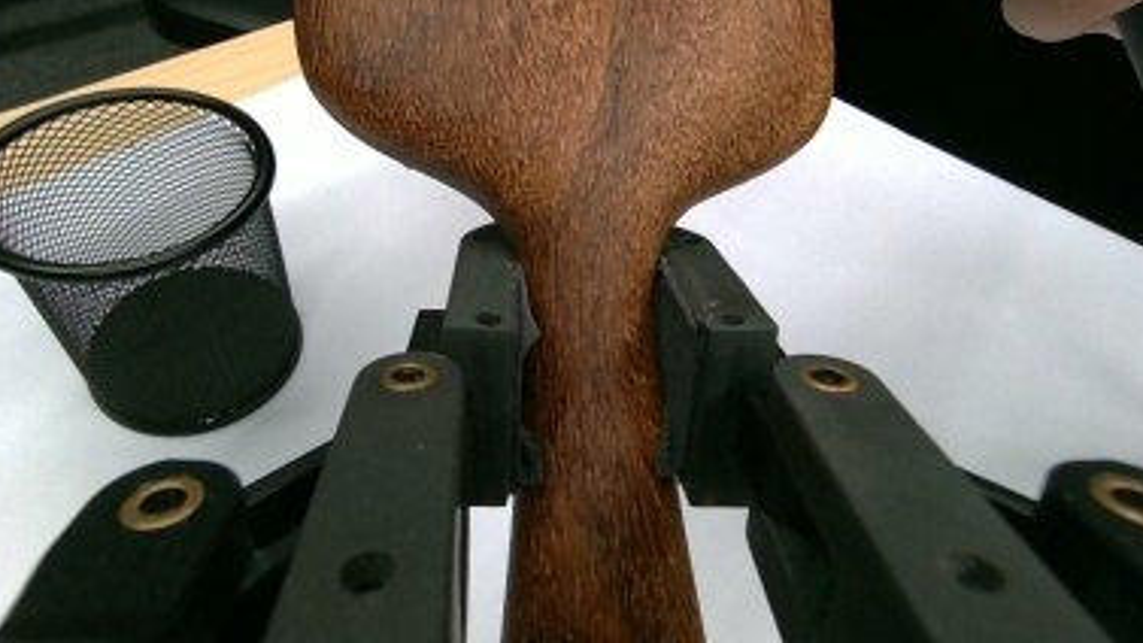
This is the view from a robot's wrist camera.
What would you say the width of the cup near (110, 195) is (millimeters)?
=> 86 mm
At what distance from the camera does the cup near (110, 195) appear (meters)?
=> 0.233 m
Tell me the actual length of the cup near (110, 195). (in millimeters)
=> 125 mm
